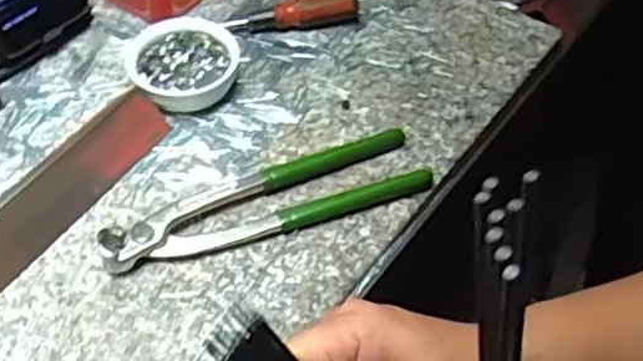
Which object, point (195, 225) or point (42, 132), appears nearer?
point (195, 225)

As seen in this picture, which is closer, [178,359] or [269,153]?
[178,359]

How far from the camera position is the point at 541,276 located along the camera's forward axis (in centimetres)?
98.9

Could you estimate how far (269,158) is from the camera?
0.466 metres

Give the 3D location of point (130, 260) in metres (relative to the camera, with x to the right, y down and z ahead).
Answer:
(-0.108, 0.045, 0.403)

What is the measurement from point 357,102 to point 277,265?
5.60 inches

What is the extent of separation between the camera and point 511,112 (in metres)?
0.516

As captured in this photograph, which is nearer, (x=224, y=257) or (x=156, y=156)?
(x=224, y=257)

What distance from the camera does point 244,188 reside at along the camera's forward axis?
43.4 cm

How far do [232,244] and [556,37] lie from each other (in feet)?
0.979

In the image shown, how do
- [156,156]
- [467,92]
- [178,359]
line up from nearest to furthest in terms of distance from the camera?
[178,359] < [156,156] < [467,92]

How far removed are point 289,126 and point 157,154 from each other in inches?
3.51

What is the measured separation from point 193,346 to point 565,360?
18.3 centimetres

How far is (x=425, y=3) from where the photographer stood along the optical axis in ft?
1.881

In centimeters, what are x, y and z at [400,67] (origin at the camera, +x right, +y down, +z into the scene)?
(5.5, -8.0, 52.6)

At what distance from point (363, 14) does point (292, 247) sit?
0.223 m

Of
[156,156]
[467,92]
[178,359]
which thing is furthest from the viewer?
[467,92]

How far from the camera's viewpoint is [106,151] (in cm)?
44.4

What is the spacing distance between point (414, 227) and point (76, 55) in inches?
10.72

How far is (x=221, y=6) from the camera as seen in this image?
56.3 cm

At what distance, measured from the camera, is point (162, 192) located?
0.444 meters

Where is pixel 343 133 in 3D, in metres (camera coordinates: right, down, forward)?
(0.014, -0.031, 0.486)

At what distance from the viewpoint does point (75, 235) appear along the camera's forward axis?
0.418m
